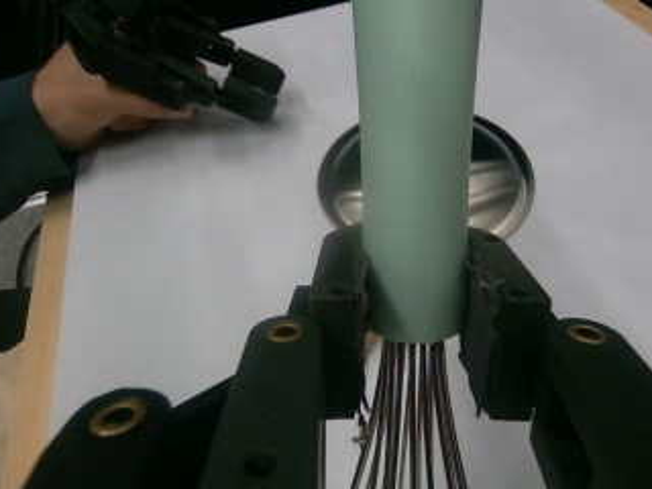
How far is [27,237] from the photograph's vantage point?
4.263 ft

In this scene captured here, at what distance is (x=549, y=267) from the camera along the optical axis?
0.814ft

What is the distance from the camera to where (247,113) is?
13.11 inches

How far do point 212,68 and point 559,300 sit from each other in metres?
0.358

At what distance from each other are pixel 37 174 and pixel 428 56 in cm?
35.5

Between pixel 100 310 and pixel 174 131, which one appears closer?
pixel 100 310

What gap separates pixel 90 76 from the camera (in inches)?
12.55

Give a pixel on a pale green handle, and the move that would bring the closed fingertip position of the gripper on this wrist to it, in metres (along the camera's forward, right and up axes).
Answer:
[416, 161], offset (-0.029, -0.002, 0.022)

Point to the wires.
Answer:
(410,406)

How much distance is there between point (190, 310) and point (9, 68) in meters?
1.222

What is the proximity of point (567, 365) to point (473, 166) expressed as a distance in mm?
259

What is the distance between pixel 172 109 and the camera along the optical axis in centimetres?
31.7

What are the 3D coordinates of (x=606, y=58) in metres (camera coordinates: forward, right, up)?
(0.353, 0.238, 0.159)

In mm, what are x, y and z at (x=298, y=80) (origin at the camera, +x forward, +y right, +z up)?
(398, -23, 146)

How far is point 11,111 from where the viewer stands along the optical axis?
0.324 metres

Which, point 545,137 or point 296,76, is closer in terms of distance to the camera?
point 545,137

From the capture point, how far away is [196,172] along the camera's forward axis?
346 millimetres

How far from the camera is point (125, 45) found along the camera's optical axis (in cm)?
29.2

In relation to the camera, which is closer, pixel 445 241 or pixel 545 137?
pixel 445 241
